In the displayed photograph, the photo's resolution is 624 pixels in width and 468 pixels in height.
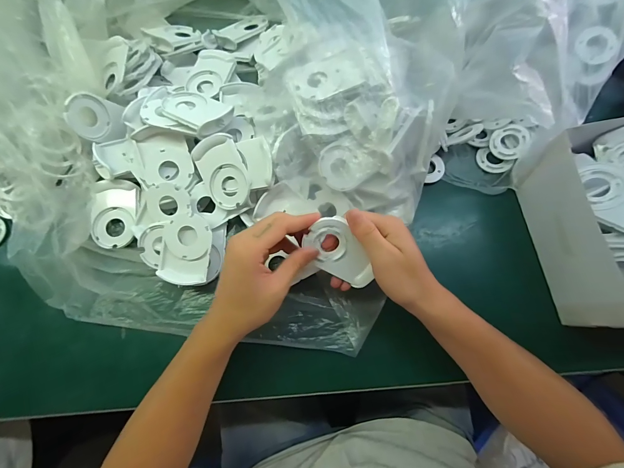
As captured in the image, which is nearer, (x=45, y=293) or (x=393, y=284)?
(x=393, y=284)

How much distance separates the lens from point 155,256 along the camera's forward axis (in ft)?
1.166

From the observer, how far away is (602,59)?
1.141 ft

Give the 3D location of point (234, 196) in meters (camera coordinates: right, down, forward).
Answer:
(-0.090, -0.044, 0.350)

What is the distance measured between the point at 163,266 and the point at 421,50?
0.419 m

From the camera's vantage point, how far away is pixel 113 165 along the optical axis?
0.372m

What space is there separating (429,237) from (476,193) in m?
0.093

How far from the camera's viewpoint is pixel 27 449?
439mm

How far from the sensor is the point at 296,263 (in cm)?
27.7

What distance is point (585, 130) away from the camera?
34.5 centimetres

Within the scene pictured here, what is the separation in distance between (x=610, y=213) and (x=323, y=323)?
1.005 feet

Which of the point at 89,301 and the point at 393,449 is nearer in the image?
the point at 89,301

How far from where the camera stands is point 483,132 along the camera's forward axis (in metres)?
0.413

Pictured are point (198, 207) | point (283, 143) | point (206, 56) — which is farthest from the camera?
point (206, 56)

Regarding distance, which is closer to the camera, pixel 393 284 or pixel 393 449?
pixel 393 284

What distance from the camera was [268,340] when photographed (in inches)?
13.32

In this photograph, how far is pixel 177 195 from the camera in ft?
1.134

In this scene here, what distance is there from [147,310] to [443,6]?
0.492 meters

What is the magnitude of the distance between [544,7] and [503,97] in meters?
0.097

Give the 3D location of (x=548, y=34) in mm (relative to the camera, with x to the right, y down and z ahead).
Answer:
(248, -209, 313)

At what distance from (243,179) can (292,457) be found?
0.398 metres

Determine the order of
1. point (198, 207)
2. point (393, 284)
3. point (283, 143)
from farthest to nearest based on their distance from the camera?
point (198, 207)
point (283, 143)
point (393, 284)

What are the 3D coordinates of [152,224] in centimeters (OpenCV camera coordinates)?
(-18.7, -1.1, 35.1)
